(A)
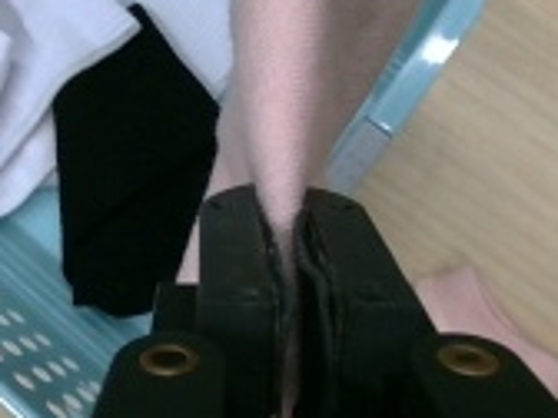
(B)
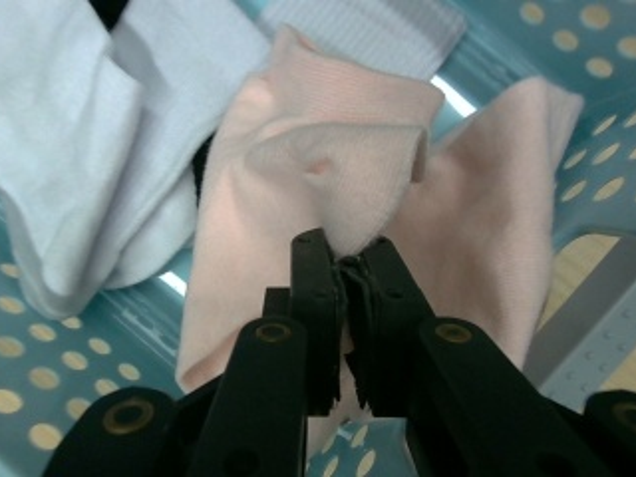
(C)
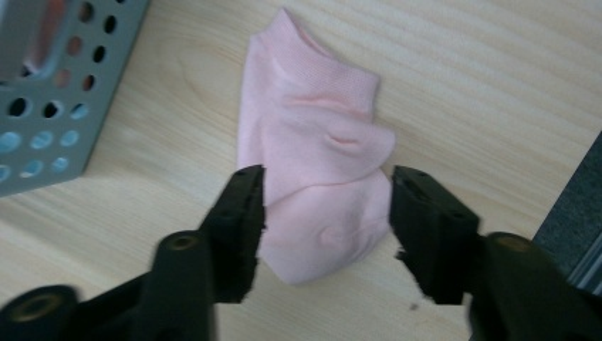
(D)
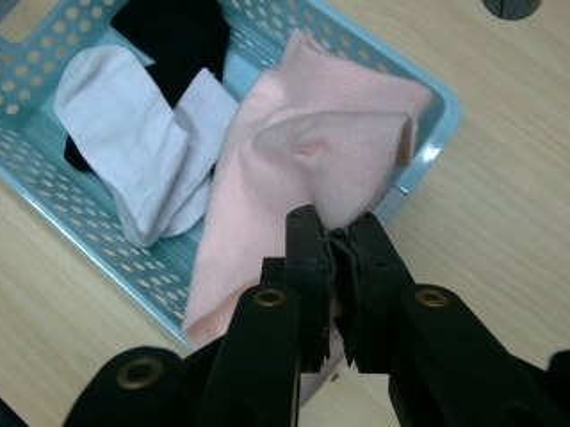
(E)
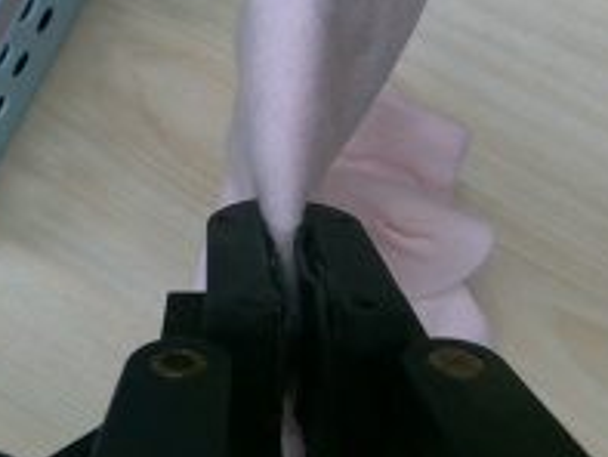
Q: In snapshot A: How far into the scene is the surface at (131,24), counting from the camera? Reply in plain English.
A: The surface at (131,24) appears at a camera distance of 30.1 cm.
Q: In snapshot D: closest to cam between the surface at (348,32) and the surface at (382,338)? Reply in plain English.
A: Of the two, the surface at (348,32) and the surface at (382,338), the one nearest the camera is the surface at (382,338).
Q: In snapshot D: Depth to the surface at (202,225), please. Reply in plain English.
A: The picture puts the surface at (202,225) at a depth of 30.7 cm.
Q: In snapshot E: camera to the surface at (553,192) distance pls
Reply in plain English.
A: The picture puts the surface at (553,192) at a depth of 21.9 cm.
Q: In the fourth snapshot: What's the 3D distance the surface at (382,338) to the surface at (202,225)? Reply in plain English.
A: The surface at (202,225) lies at a distance from the surface at (382,338) of about 24.4 cm.
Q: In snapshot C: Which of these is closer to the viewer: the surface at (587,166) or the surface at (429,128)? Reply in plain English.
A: Comparing the surface at (587,166) with the surface at (429,128), the nearer to the camera is the surface at (429,128).
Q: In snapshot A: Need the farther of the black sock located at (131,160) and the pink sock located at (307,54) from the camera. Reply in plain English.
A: Of the black sock located at (131,160) and the pink sock located at (307,54), the one with the larger depth is the black sock.
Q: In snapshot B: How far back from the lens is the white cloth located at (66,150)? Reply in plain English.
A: Measured from the camera, the white cloth located at (66,150) is 15.2 cm away.
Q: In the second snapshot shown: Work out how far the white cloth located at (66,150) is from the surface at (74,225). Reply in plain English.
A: Straight-line distance, the white cloth located at (66,150) to the surface at (74,225): 2.8 cm.
